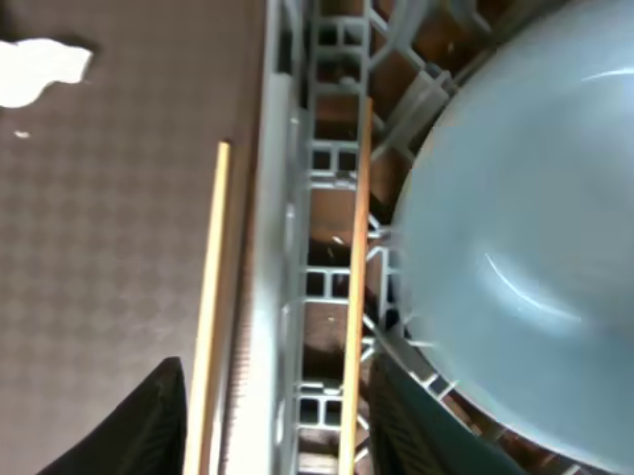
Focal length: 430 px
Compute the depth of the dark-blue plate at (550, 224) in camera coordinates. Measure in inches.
The camera is 9 inches from the dark-blue plate at (550, 224).
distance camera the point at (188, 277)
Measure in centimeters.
It's 24 centimeters away.
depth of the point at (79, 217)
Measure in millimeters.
239 millimeters, roughly.
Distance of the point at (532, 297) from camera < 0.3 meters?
yes
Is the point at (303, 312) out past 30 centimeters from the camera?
no
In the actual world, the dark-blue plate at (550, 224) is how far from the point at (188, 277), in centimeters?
Around 20 centimeters, point to point.
